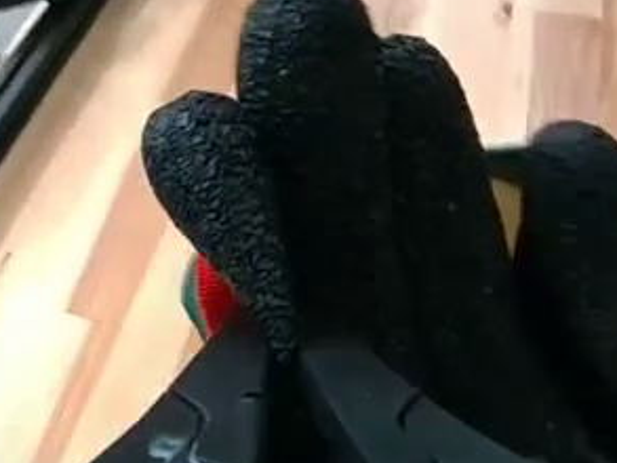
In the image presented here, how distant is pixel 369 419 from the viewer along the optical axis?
0.070 m

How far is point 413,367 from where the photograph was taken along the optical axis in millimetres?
111

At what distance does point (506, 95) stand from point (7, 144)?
0.857 feet

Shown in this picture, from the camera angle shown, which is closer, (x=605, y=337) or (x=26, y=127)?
(x=605, y=337)

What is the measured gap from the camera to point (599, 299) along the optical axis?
5.06 inches

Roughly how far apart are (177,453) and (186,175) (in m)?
0.053

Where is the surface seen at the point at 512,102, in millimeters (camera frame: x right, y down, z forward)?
(101, -65, 360)

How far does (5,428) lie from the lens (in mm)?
258

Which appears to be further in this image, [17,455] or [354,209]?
[17,455]

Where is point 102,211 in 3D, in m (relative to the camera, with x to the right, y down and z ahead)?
(-0.102, -0.010, 0.324)

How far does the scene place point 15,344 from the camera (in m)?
0.281

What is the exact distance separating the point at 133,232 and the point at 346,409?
260 millimetres

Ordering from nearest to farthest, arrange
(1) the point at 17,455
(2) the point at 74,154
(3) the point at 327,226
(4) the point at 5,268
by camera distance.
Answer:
1. (3) the point at 327,226
2. (1) the point at 17,455
3. (4) the point at 5,268
4. (2) the point at 74,154

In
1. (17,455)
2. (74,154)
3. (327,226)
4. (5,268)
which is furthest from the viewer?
(74,154)

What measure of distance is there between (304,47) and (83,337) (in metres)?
0.213

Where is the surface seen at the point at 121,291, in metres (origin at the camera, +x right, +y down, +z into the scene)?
(-0.084, 0.027, 0.297)

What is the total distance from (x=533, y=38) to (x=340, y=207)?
319 mm

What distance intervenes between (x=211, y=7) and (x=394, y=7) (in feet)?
0.359

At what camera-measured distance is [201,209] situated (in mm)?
104

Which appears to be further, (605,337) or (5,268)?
(5,268)

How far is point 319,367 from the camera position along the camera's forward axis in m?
0.084

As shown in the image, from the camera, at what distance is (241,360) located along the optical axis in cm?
8.4

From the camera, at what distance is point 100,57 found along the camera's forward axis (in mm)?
389
